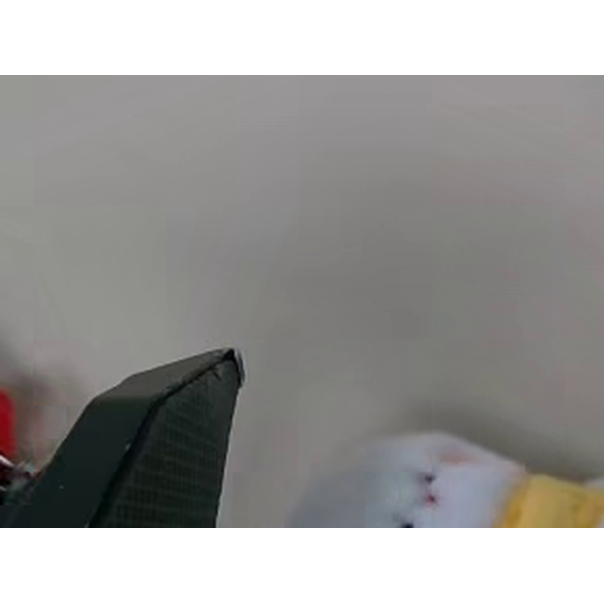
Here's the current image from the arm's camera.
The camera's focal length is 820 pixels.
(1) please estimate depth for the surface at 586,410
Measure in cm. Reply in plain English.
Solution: 12.2 centimeters or so.
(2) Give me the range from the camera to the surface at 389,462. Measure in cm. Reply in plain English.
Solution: Estimated at 11.8 centimeters.
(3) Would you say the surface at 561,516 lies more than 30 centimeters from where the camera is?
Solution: No
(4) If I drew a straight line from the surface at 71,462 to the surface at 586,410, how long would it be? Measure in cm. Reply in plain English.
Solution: The distance is about 8.0 centimeters.
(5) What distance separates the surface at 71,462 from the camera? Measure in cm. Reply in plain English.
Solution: The camera is 7.4 centimeters from the surface at 71,462.
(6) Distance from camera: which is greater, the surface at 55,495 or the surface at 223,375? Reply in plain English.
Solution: the surface at 223,375
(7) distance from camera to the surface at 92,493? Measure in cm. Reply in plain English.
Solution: Approximately 7.0 centimeters.
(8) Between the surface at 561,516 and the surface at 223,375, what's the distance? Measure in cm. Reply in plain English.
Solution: Roughly 4.7 centimeters.
